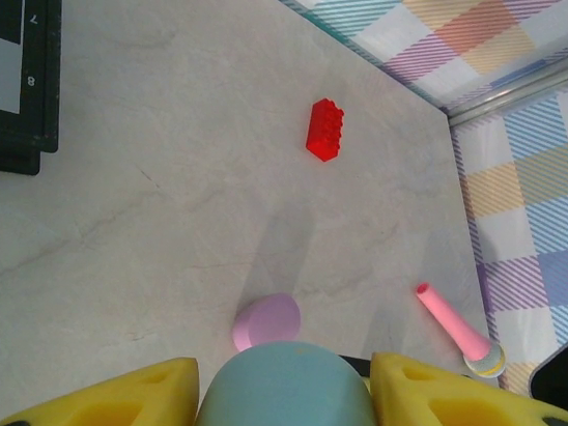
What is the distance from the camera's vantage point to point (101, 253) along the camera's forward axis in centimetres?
26.1

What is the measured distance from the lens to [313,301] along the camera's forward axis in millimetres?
389

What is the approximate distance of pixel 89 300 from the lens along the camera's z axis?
0.815 ft

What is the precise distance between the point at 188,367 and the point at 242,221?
0.889ft

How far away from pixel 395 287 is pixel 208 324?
27.3cm

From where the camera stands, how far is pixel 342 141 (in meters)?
0.498

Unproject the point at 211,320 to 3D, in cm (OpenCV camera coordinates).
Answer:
(-5.4, 8.1, 30.5)

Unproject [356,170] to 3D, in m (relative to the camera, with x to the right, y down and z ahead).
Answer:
(0.088, -0.052, 0.502)

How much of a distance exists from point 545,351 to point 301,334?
0.528 metres

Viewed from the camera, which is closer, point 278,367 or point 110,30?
point 278,367

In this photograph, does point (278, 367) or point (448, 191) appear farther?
point (448, 191)

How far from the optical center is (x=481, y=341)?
1.760 feet

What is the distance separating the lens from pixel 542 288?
0.684 meters

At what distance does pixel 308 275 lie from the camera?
39.2 centimetres

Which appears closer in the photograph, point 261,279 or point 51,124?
point 51,124

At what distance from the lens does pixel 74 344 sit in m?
0.236

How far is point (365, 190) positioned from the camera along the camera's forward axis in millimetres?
504

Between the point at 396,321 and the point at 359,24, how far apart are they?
0.399m

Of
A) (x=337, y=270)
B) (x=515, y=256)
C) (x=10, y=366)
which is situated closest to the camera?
(x=10, y=366)

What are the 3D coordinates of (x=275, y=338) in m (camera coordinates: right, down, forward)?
(-0.007, 0.097, 0.311)

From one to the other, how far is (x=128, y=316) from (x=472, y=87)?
724 millimetres

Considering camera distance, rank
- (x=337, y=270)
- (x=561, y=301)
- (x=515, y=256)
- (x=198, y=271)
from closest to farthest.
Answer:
1. (x=198, y=271)
2. (x=337, y=270)
3. (x=561, y=301)
4. (x=515, y=256)

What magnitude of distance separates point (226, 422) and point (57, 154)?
242mm
